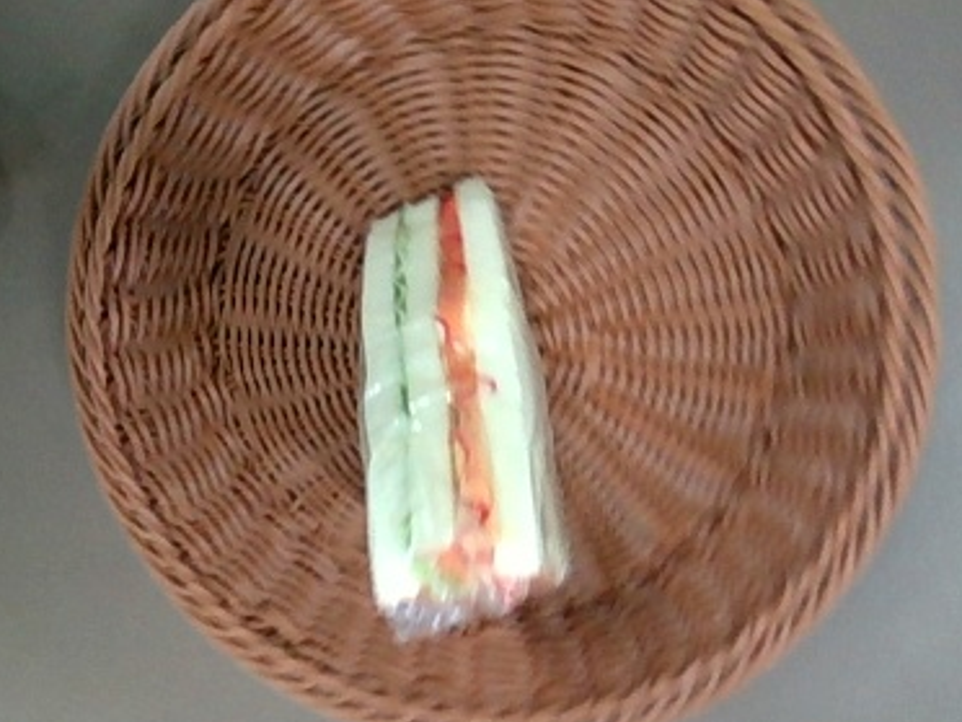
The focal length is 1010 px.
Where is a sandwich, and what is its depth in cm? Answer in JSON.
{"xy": [456, 410], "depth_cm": 29.9}
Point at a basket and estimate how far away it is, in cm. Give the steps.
Pixel: (790, 146)
Edge pixels: (68, 317), (937, 317)
Size in pixels = 937 - 68 = 869 px
Real size: about 29.1 cm
Distance = focal length * real size / size in pixels = 1010 * 29.1 / 869 = 33.8 cm
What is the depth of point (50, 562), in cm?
43.6
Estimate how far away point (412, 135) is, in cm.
36.3
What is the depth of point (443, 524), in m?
0.28
